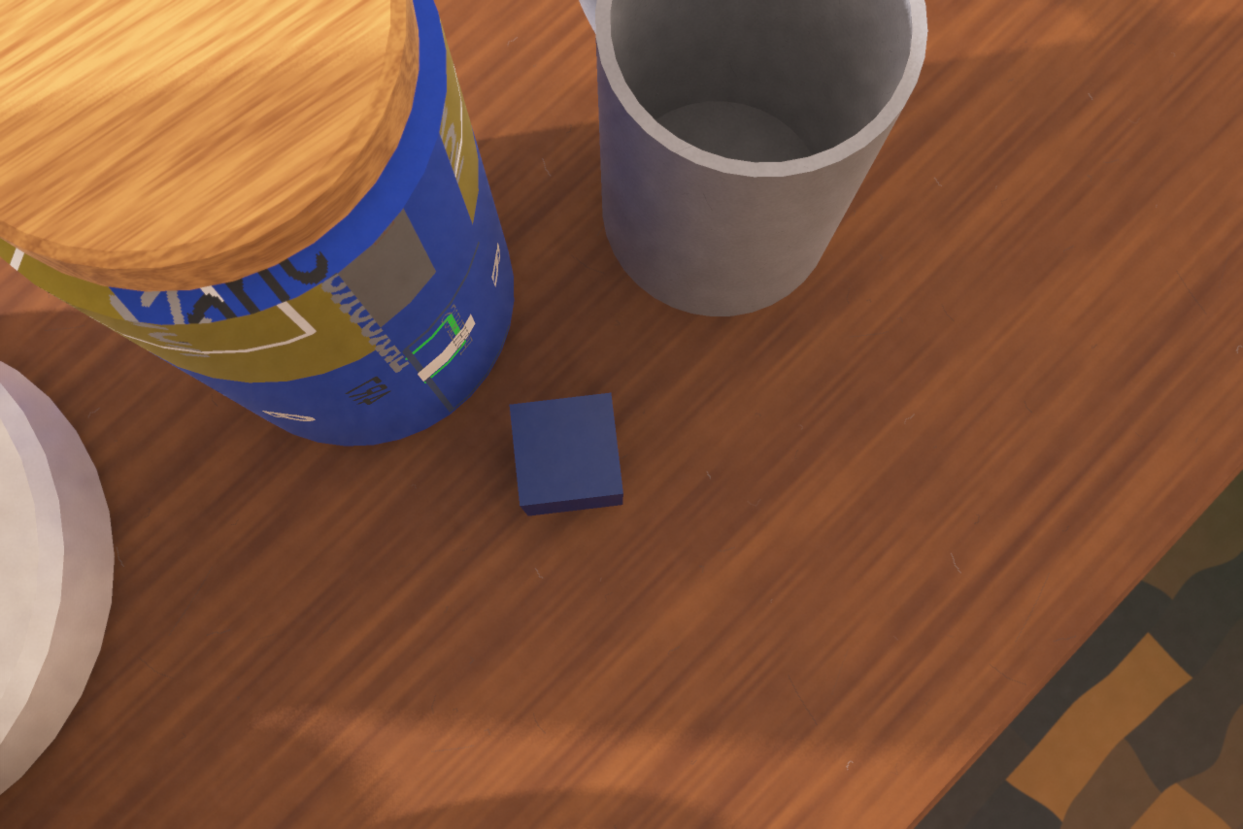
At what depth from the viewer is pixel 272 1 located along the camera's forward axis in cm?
16.6

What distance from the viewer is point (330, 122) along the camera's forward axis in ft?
0.53

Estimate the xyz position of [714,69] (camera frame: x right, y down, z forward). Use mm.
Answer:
(25, -94, 300)

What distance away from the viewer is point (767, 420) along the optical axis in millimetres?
305

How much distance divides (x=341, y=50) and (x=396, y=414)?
4.73 inches

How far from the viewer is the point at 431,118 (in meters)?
0.18

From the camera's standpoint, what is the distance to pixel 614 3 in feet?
0.74

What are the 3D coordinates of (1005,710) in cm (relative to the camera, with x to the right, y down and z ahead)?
(10.1, 7.8, 29.0)

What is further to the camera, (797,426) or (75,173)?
(797,426)

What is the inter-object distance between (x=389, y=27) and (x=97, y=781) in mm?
220

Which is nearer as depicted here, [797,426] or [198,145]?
[198,145]

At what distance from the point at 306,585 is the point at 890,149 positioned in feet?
0.67

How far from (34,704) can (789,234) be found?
210mm

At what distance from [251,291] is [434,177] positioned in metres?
0.04

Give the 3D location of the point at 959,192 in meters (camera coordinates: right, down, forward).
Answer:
(0.097, -0.064, 0.317)

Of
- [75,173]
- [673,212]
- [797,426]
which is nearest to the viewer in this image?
[75,173]

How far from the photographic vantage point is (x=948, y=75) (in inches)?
12.76

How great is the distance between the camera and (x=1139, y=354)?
30.8 centimetres

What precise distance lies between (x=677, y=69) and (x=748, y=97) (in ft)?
0.09

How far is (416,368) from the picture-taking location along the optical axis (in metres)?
0.25

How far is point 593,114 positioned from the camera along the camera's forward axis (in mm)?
322

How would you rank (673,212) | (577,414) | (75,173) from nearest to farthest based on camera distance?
(75,173)
(673,212)
(577,414)
